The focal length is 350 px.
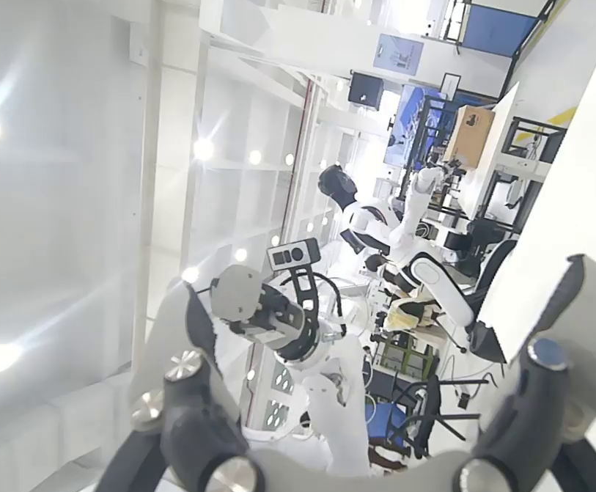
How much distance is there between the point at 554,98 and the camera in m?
2.236

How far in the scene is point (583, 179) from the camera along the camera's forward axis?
367 millimetres

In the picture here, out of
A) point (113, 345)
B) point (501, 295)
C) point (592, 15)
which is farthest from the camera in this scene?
point (113, 345)

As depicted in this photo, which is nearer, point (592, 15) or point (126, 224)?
point (592, 15)

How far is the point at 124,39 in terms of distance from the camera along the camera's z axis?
416.6cm

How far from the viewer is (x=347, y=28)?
4.855 metres

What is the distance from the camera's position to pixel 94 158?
13.851ft

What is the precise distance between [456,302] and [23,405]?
15.756 ft

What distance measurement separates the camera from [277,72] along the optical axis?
19.371 feet

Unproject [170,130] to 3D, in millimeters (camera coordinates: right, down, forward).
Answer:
(-1460, -1396, 4515)

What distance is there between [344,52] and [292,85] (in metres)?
1.538

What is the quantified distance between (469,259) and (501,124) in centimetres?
170.3

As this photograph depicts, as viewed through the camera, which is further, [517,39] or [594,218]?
[517,39]

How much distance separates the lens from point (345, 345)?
468 millimetres

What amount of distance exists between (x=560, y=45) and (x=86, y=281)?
18.018 ft

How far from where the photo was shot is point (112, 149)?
437.3 centimetres

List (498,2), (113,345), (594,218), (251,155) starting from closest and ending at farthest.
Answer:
(594,218) → (498,2) → (113,345) → (251,155)

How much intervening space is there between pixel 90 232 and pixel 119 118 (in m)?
1.355

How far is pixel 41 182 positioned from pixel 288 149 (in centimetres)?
379.1

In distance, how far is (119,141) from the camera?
4.427 metres

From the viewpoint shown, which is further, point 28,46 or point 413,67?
point 413,67

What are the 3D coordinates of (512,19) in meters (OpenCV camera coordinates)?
(2.359, -2.489, 3.323)

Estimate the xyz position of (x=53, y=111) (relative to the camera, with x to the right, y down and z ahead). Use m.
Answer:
(-2.229, -1.251, 3.742)
